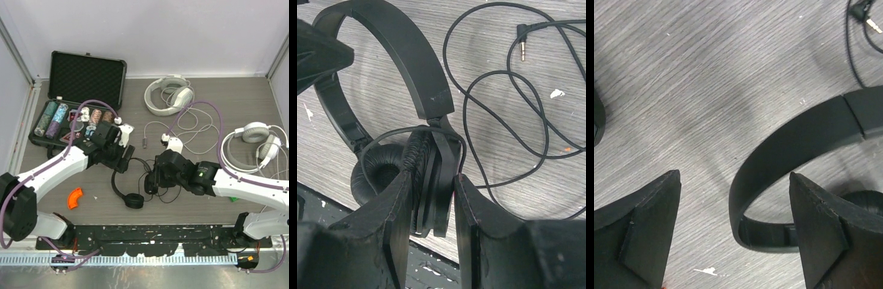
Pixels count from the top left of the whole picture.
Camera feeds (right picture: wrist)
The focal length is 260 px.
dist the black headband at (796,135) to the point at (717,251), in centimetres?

Around 18.1 cm

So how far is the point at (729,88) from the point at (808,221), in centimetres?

Around 12.5 cm

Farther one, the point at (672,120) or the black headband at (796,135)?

The point at (672,120)

